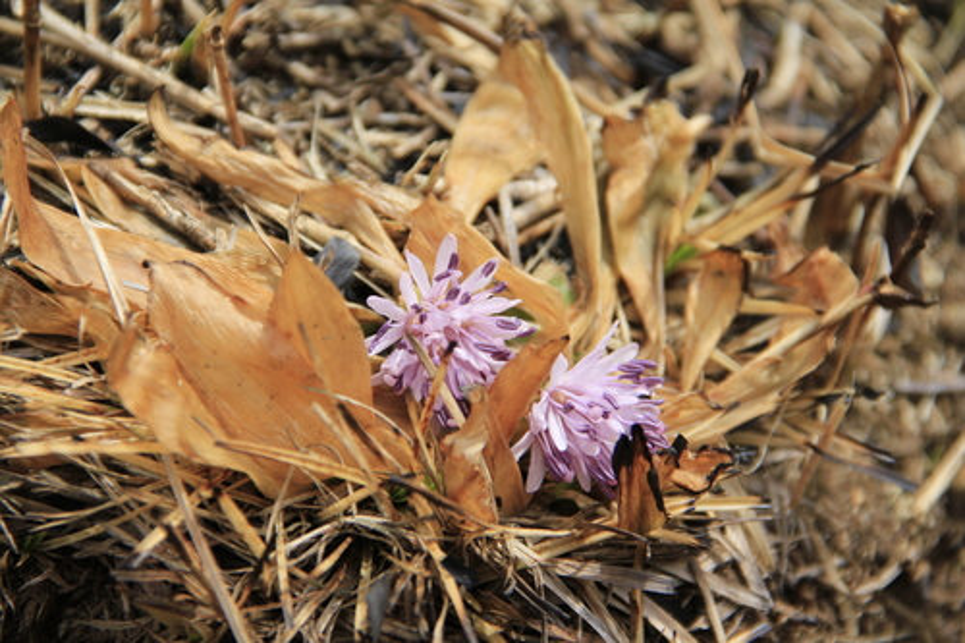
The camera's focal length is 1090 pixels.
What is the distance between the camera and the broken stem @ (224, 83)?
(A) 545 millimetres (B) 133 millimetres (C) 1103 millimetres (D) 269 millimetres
D
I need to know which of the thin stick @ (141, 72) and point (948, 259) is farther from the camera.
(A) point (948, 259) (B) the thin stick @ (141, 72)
A
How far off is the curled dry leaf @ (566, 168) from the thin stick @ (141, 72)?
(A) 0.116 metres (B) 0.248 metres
A
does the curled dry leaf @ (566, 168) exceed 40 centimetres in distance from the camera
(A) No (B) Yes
A
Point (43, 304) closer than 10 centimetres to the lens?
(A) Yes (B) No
B
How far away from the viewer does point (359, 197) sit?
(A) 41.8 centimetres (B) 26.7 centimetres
B
